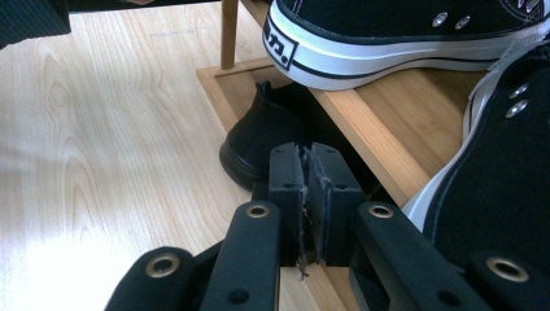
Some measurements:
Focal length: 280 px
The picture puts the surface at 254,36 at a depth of 19.8 inches.
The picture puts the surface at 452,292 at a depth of 1.9 inches.
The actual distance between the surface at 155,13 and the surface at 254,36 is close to 7.0 inches.
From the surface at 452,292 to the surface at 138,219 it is 11.7 inches.
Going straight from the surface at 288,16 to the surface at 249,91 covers 11.0 inches.
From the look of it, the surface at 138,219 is 11.4 inches from the camera.
